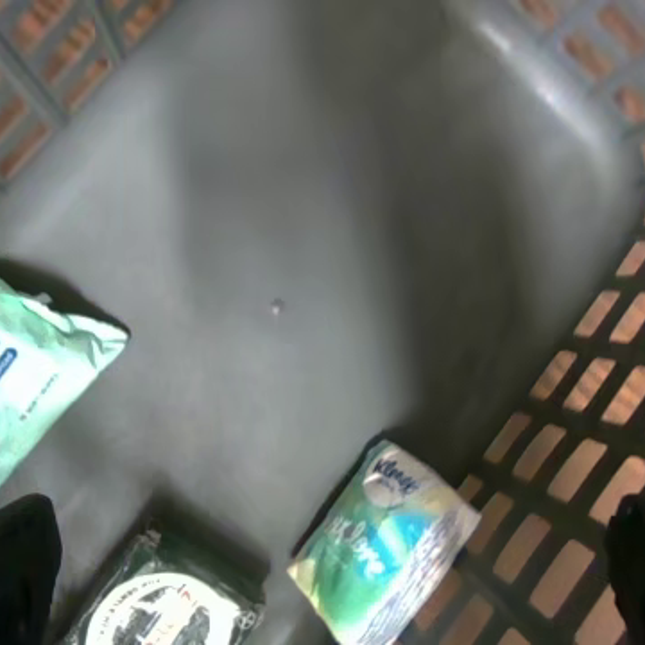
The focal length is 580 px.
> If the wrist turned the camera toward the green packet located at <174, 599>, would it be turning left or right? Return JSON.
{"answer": "left"}
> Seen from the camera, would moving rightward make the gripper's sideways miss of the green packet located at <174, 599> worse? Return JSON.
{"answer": "yes"}
